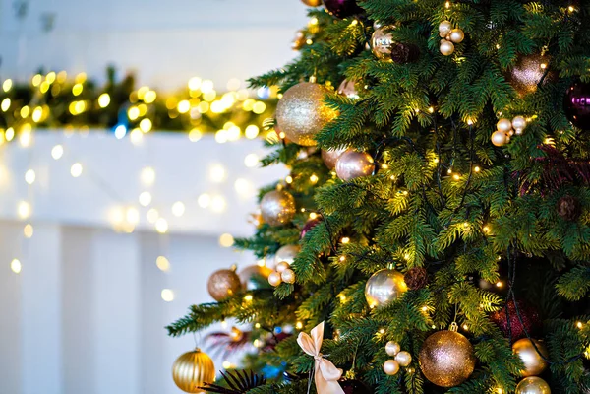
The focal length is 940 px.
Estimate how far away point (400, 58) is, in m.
1.420
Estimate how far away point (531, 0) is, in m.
1.424
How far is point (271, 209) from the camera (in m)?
1.770
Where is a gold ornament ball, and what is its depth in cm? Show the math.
Location: (304, 112)
Edges: (295, 143), (312, 83)
Apparent span = √((312 - 295)² + (143 - 83)²) = 62 px
Real span ≈ 10.4 cm
Distance from the camera = focal length × real span / apparent span = 940 × 10.4 / 62 = 157.7 cm
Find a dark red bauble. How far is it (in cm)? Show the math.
Location: (514, 320)
Edges: (490, 319), (540, 319)
Apparent span = 540 - 490 = 50 px
Real span ≈ 7.9 cm
Distance from the camera = focal length × real span / apparent span = 940 × 7.9 / 50 = 148.5 cm
